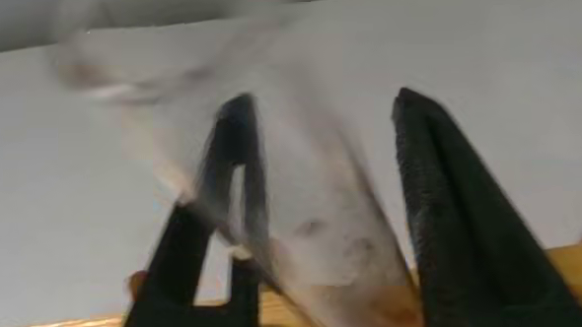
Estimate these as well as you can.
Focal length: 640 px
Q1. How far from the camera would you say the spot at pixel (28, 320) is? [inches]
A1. 9.4 inches

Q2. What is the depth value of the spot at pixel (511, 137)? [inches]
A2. 10.1 inches

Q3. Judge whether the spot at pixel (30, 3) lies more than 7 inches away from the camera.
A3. Yes

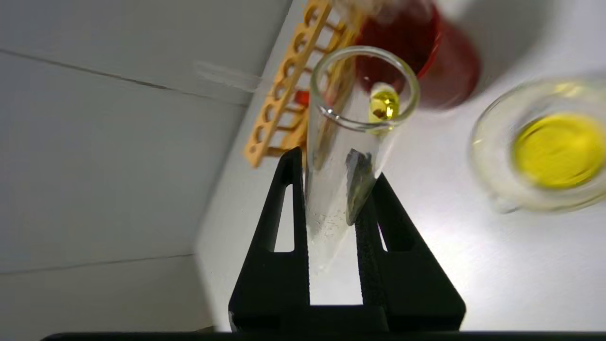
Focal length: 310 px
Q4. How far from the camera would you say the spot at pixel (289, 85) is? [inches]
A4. 13.5 inches

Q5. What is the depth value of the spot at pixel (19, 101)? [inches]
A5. 16.5 inches

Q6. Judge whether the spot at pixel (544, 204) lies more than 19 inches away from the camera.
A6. No

